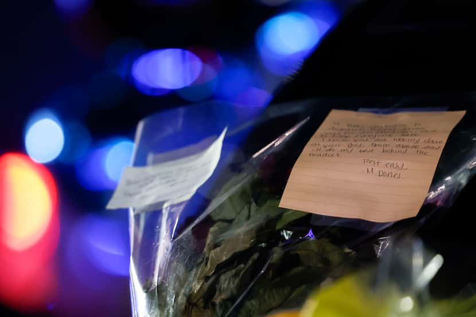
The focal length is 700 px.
1. Nearer to camera: the white note card at (167, 179), or the tan handwritten note at (369, 165)?
the tan handwritten note
2. Where along the depth axis is the point at (447, 257), counting from the camera?
53.1 centimeters
3. Q: distance between the white note card at (167, 179) and the point at (203, 56)?
30.0 centimeters
4. Work out how much farther the point at (135, 91) lies from the camera than the point at (395, 158) does.
31.0 centimeters
